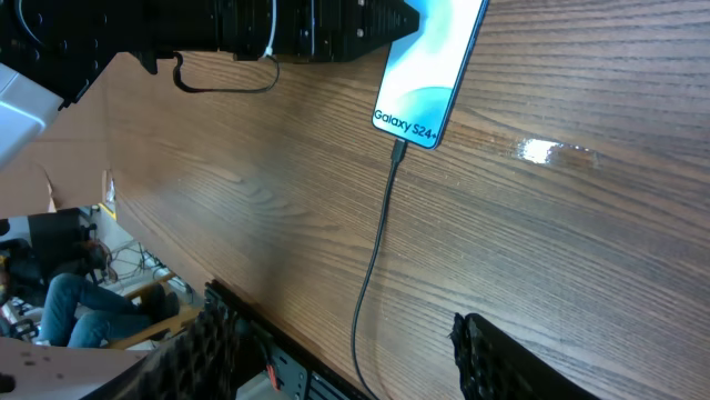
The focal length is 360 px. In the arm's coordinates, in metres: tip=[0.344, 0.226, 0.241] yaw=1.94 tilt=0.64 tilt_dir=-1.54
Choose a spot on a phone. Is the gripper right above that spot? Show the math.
Phone: pixel (429, 55)
Going straight down, the gripper lands at: (530, 184)
Offset right in the image: about -0.090 m
Offset up in the image: about 0.106 m
Image right, in the arm's axes = (cos(yaw), sin(yaw)) = (cos(1.94), sin(1.94)) = (-0.361, 0.933)
Image up, in the arm's axes = (-sin(yaw), cos(yaw)) = (-0.933, -0.361)
Move = offset right * image right + offset up * image up = -0.090 * (-0.361, 0.933) + 0.106 * (-0.933, -0.361) = (-0.066, -0.122) m
Goal = tip + move = (0.344, 0.226) + (-0.066, -0.122) = (0.278, 0.104) m
Distance to move = sqrt((-0.066)^2 + (-0.122)^2) = 0.139 m
Lined up (within 0.02 m)? 0.139 >= 0.02, so no
